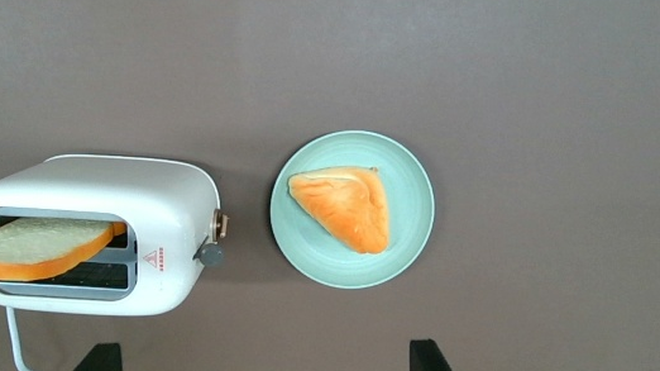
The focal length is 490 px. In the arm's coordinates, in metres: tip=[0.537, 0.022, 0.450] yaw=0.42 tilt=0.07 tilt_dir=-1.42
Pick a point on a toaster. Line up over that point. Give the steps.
Toaster: at (165, 200)
Spot straight below the gripper: (301, 141)
Error right in the picture: about -0.129 m
Error up in the picture: about -0.033 m
Picture right, in the arm's axes = (cos(yaw), sin(yaw)) = (cos(0.42), sin(0.42)) = (0.913, 0.408)
Picture up, in the arm's axes = (-sin(yaw), cos(yaw)) = (-0.408, 0.913)
Move = error right * picture right + error up * picture up = -0.129 * (0.913, 0.408) + (-0.033) * (-0.408, 0.913) = (-0.104, -0.083) m
New position = tip + move = (0.537, 0.022) + (-0.104, -0.083) = (0.433, -0.061) m
Distance to move = sqrt((-0.104)^2 + (-0.083)^2) = 0.133 m
Lined up already (within 0.02 m)? 0.133 >= 0.02, so no
